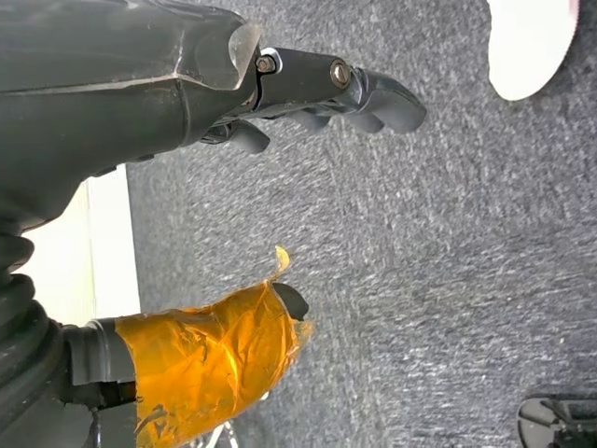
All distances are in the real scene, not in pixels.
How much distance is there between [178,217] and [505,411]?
1005 mm

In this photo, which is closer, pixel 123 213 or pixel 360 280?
pixel 360 280

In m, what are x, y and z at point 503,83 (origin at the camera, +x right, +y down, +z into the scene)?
(0.316, -0.217, 0.606)

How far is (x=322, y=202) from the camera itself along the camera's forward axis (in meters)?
0.888

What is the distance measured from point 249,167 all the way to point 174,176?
13.75 inches

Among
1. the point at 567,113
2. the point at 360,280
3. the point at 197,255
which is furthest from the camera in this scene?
the point at 197,255

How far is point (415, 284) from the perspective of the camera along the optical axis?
0.733m

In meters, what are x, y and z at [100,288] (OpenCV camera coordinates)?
(-0.662, 0.217, 1.364)

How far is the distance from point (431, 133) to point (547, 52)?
21.6 cm

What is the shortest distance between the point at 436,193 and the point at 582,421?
0.401 metres

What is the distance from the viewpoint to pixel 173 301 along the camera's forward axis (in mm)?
1261

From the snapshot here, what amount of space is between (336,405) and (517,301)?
0.434 metres

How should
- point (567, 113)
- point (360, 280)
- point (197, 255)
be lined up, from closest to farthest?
point (567, 113), point (360, 280), point (197, 255)

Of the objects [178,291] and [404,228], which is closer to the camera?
[404,228]

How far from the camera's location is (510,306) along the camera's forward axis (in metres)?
0.622

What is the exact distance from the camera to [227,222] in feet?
3.635

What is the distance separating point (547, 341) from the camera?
0.586 metres

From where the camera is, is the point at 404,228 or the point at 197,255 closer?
the point at 404,228

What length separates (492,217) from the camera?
2.128 ft

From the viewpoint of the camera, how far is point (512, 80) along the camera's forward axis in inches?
23.49

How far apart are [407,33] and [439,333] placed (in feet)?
1.862

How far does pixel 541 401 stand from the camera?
0.577 metres

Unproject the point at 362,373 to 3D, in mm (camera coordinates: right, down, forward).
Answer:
(129, 302, 802)
